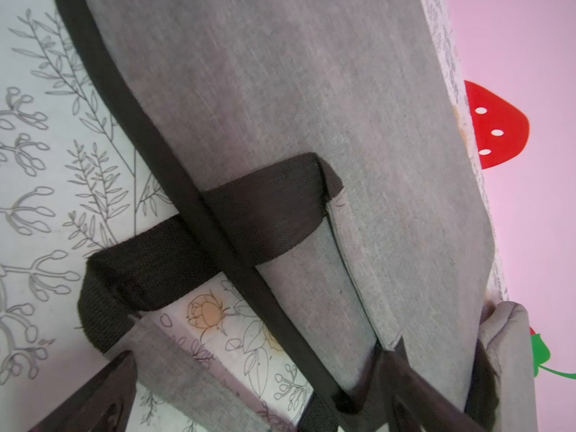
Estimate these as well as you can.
**How much farther forward along the approach axis is the grey fabric @ (504, 332) than the fingertips in cm?**
13.8 centimeters forward.

**If you want to line up with the grey fabric @ (504, 332), is it a left or a right move?**
My answer: right.

